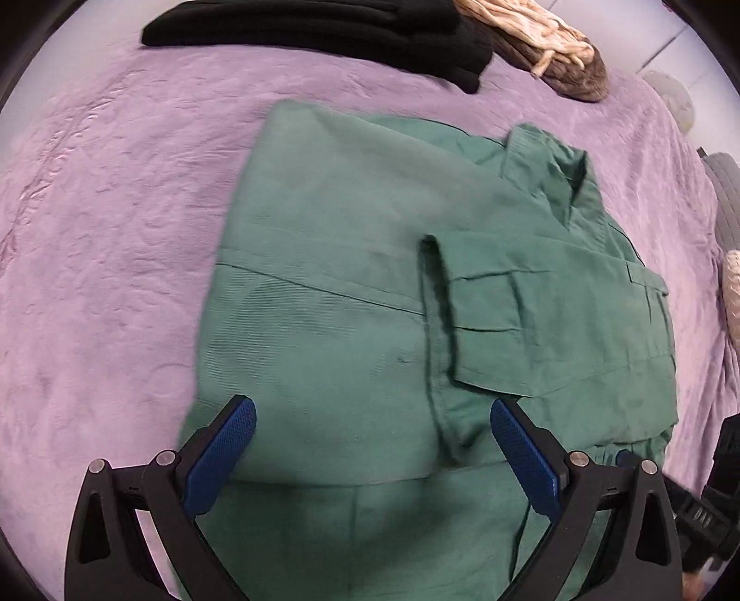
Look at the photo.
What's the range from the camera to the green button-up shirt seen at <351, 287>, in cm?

13.5 centimeters.

